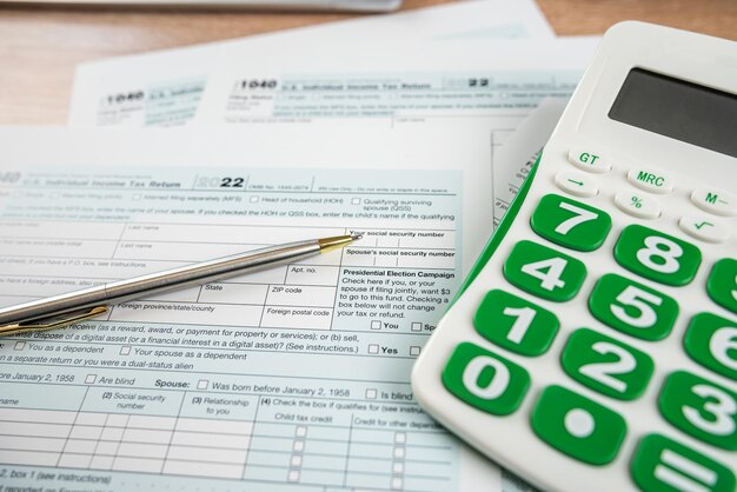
Question: Range to the number 8 button @ (x=657, y=256)?
Answer: 23.5 cm

Question: What is the true length of the number 8 button @ (x=657, y=256), not its size in pixels?
Answer: 2.2 cm

Question: Along its longest axis, how long is the mrc button @ (x=650, y=180)?
Answer: 1.3 cm

Question: wondering how long the check mark key @ (x=704, y=228) is
Answer: 1.3 cm

Question: Camera distance of the check mark key @ (x=704, y=228)?
Answer: 23.7 cm

Question: What's the depth of the mrc button @ (x=650, y=180) in this frame?
Answer: 24.7 cm

